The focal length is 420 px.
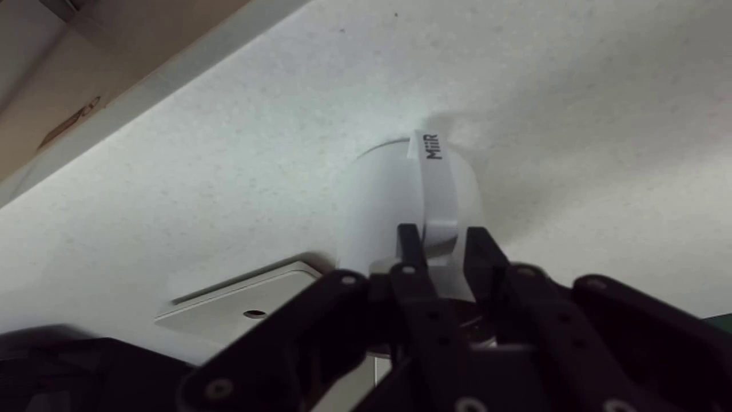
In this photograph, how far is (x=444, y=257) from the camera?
0.607 ft

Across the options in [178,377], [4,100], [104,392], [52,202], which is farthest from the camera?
[4,100]

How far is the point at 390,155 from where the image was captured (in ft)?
0.75

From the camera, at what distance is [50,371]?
0.46 m

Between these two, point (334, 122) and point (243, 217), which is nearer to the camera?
point (334, 122)

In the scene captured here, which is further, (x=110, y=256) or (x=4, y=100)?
(x=4, y=100)

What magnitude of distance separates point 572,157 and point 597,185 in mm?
37

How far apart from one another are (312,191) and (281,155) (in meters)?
0.04

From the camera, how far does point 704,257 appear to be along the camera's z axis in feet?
1.16

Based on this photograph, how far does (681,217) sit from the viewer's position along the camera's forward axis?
303mm

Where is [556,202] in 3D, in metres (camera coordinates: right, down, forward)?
(0.129, -0.004, 0.287)

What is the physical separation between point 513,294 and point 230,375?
7.6cm

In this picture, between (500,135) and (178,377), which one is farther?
(178,377)

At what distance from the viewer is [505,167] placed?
0.26 metres

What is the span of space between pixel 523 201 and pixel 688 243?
159 millimetres

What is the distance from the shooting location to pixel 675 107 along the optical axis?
22.2cm

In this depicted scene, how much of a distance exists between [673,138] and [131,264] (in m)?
0.40

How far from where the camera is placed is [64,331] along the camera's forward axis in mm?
471

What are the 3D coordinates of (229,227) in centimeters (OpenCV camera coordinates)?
(-10.2, 1.4, 30.6)

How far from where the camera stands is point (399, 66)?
0.660ft

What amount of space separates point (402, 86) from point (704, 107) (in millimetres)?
161

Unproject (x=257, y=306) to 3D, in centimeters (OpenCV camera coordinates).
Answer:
(-9.4, 8.4, 35.8)

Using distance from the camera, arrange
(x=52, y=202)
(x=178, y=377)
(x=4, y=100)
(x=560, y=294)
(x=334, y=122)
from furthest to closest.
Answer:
(x=4, y=100)
(x=178, y=377)
(x=52, y=202)
(x=334, y=122)
(x=560, y=294)
